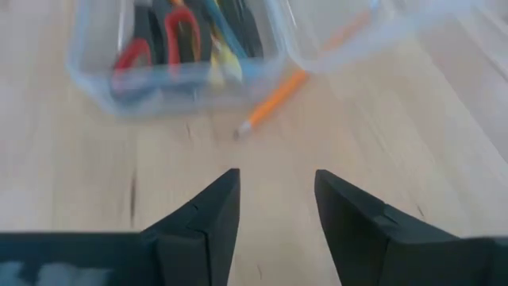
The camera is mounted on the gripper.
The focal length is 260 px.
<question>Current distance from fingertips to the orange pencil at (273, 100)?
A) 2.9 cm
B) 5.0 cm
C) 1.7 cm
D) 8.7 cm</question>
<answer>D) 8.7 cm</answer>
